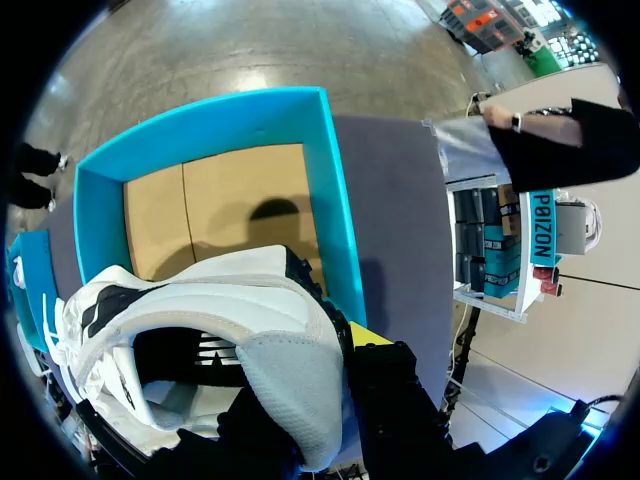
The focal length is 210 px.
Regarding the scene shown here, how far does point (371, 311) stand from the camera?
397 millimetres

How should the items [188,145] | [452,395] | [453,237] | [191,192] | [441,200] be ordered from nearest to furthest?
1. [188,145]
2. [191,192]
3. [441,200]
4. [453,237]
5. [452,395]

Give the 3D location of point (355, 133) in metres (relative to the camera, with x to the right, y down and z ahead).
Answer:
(0.041, -0.215, 0.361)

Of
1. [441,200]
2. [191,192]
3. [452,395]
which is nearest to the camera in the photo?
[191,192]

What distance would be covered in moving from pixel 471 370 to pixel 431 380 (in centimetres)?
165.2

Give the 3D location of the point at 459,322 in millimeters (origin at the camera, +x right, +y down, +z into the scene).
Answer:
(1163, 711, 1612)

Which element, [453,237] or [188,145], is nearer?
[188,145]

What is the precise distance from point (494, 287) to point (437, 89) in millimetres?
1742

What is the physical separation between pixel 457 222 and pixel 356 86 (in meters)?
1.166

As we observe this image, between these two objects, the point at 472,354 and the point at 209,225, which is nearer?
the point at 209,225

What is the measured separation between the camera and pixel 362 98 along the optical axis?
1169 millimetres

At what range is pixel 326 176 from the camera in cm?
24.2

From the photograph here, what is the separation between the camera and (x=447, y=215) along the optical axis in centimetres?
44.2

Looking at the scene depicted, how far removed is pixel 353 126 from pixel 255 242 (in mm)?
280

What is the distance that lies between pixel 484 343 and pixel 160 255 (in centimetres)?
214.3

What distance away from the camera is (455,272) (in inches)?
51.89

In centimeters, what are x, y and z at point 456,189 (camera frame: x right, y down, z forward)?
(80.8, -37.3, 118.9)

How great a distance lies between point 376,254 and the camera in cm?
39.1

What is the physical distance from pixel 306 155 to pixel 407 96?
153.7 centimetres

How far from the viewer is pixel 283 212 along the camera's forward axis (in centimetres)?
32.7

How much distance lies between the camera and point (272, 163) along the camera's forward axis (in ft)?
1.029

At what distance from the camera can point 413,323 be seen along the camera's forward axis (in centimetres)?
43.3
